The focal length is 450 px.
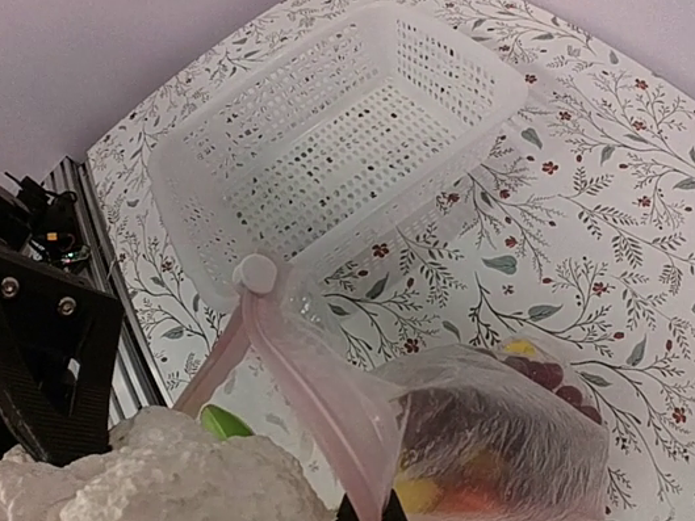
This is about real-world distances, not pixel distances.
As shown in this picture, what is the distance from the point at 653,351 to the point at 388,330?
24.6 centimetres

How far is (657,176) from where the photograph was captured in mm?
389

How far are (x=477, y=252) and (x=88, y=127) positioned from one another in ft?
2.475

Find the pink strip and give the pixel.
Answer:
(317, 377)

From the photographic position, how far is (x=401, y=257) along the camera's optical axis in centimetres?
43.8

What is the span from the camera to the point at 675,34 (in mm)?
390

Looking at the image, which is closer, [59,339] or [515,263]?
[59,339]

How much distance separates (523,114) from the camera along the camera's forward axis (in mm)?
472

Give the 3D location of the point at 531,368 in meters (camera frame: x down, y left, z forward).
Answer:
(0.092, -0.157, 0.353)

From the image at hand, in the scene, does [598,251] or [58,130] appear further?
[58,130]

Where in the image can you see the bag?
(507, 475)

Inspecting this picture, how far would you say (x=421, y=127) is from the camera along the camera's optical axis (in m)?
0.501

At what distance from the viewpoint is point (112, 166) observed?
0.672m

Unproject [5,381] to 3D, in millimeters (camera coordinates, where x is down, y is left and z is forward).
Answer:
(27, 79, 80)

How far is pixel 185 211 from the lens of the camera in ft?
1.448

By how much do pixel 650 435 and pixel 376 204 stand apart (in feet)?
0.992

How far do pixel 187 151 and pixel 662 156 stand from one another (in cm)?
53.5

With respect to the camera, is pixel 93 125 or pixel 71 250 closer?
pixel 71 250

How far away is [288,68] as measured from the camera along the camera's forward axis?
492 millimetres
